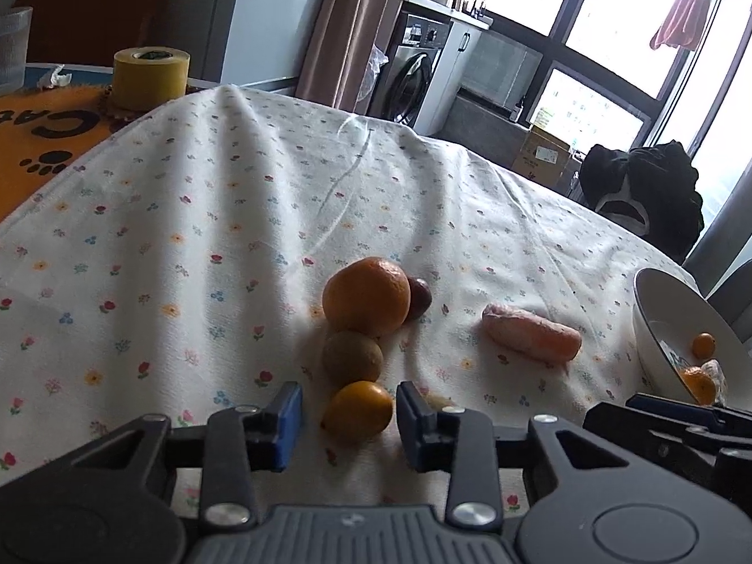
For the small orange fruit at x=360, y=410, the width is 2.5 cm.
